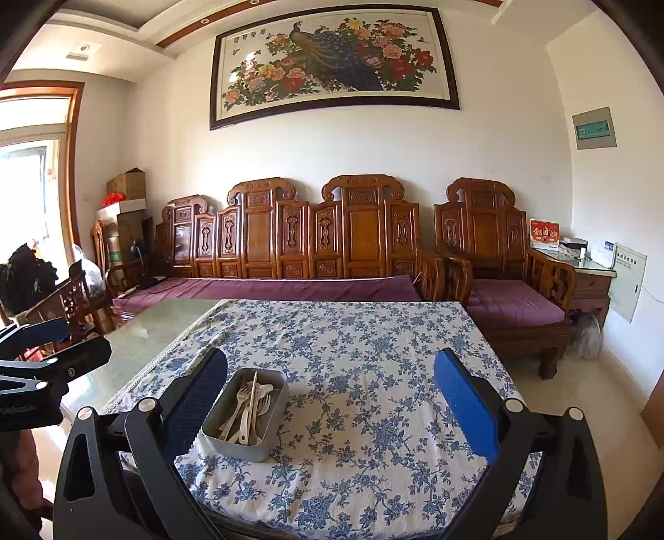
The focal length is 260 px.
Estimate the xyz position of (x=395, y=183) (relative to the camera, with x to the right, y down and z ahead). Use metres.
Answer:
(0.409, -0.609, 1.499)

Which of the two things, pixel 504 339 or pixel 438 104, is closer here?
pixel 504 339

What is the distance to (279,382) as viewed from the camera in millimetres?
530

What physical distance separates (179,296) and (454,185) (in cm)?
190.9

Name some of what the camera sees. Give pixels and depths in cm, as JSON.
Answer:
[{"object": "tin", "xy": [245, 450], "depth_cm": 33.7}]

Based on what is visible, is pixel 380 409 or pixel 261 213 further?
pixel 261 213

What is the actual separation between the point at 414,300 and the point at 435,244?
538 millimetres

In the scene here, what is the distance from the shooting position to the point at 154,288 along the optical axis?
1581 millimetres

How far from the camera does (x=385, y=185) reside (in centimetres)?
151.3

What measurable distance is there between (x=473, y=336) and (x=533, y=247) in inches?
49.31

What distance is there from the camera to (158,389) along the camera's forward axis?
1.650 feet

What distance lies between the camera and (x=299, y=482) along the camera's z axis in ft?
1.032

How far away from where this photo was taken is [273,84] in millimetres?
1416

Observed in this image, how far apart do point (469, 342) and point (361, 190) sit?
1189 millimetres

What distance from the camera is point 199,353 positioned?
2.173 ft

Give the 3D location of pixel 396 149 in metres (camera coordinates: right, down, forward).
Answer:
(0.430, -0.850, 1.473)

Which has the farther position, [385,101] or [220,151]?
[220,151]

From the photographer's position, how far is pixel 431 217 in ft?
5.113
